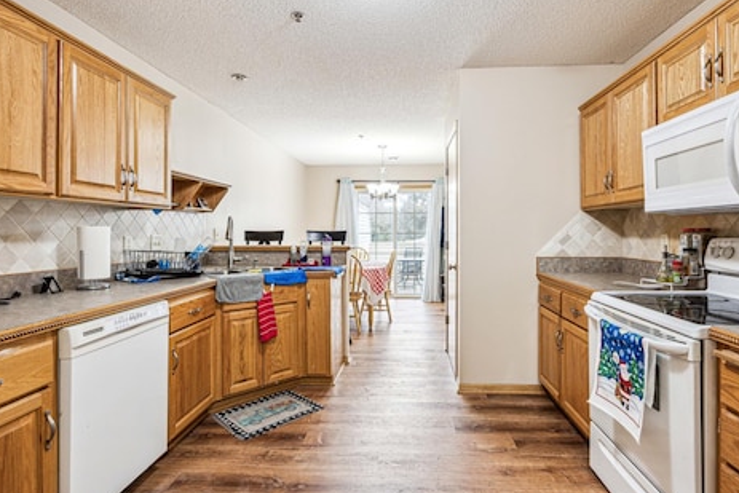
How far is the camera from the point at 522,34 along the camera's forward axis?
2.59 m

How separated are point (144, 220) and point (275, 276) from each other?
1.02 m

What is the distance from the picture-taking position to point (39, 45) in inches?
73.6

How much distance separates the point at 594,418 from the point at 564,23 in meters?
2.16

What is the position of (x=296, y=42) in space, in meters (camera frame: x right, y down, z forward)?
(-0.46, -1.30, 2.75)

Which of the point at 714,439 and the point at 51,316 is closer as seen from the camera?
the point at 714,439

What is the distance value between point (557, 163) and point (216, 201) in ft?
9.83

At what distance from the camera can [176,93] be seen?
3509 millimetres

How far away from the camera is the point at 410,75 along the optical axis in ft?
10.8

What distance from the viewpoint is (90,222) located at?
2.63 meters

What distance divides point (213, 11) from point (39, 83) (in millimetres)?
956

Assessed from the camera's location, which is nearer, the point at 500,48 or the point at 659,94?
the point at 659,94

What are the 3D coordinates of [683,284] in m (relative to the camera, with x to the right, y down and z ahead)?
(1.62, 0.20, 2.15)

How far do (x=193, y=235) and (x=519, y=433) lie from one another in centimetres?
302

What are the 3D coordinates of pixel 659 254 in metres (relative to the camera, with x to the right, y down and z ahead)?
(1.83, 0.05, 2.62)

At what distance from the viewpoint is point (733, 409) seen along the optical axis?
4.01 feet

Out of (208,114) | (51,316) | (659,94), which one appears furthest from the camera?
(208,114)

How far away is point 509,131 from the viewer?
3.12 meters

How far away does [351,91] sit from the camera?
369 centimetres

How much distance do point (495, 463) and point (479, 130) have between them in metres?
2.19

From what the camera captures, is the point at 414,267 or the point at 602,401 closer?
the point at 602,401

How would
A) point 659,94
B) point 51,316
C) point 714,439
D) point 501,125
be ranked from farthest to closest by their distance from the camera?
point 501,125 > point 659,94 > point 51,316 > point 714,439

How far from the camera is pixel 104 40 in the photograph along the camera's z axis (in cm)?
271
